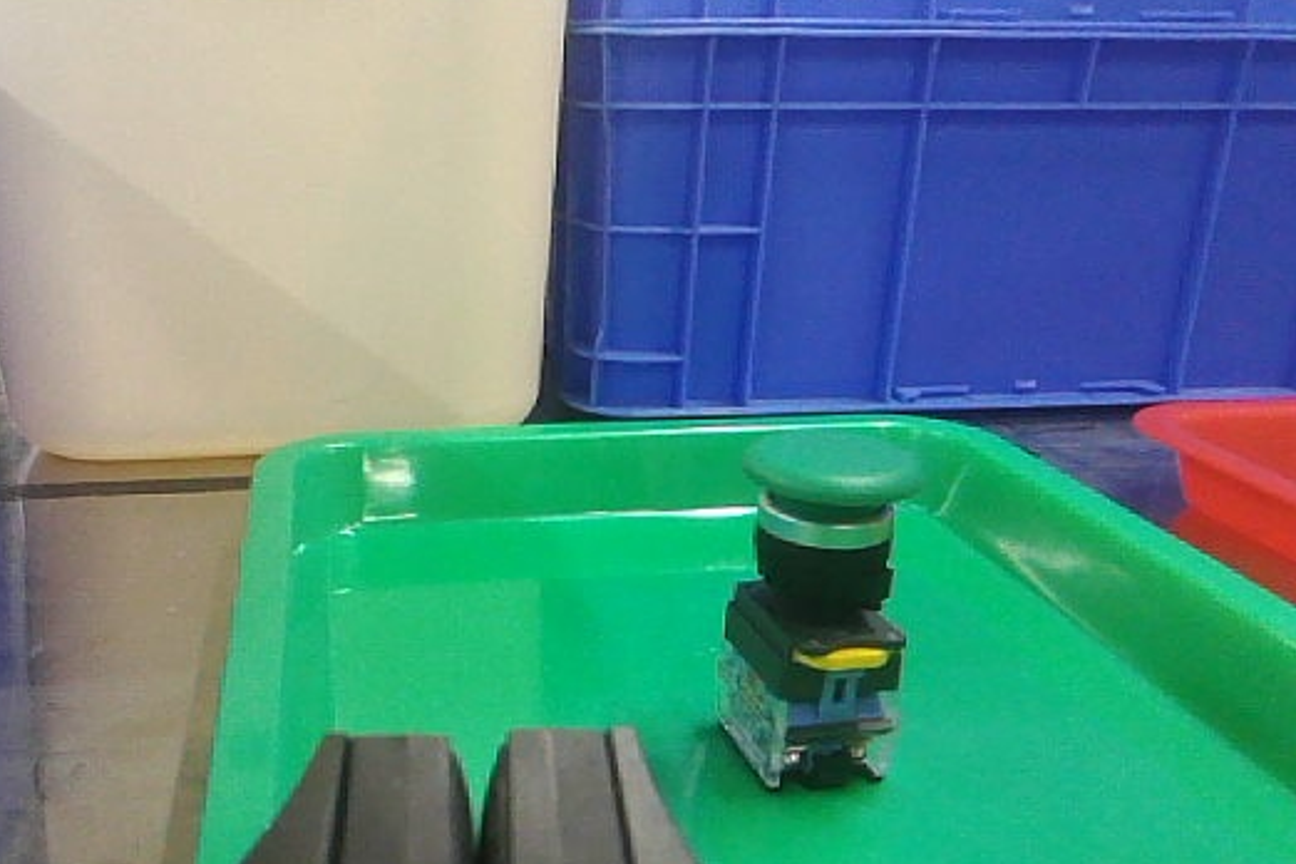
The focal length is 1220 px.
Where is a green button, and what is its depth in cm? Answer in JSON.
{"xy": [837, 472], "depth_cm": 25.1}
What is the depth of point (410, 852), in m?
0.09
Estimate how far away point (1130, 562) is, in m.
0.34
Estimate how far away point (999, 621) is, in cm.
35.8
